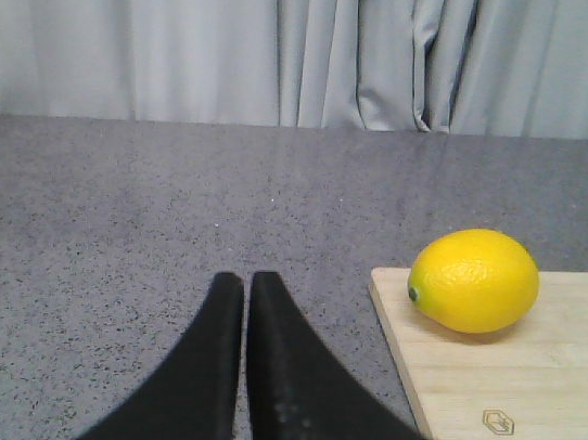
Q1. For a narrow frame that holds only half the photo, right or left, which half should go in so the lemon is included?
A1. Right

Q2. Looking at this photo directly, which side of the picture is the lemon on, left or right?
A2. Right

